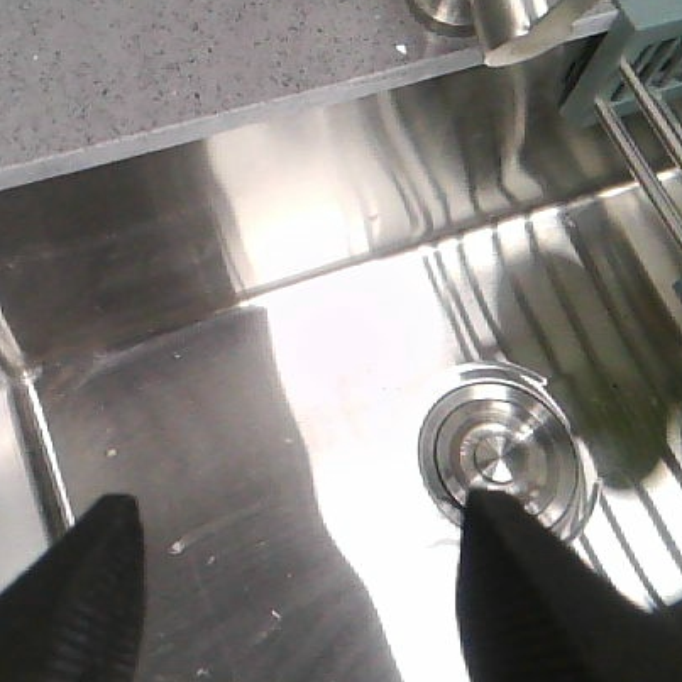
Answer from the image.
(1) Say right or left: where are the gripper jaws relative to the steel sink basin at pixel (151,297) in the photo?
Solution: Right
(2) Would a 50 cm advance of the gripper push its fingertips past the spot where they're even with the steel sink basin at pixel (151,297)?
Solution: Yes
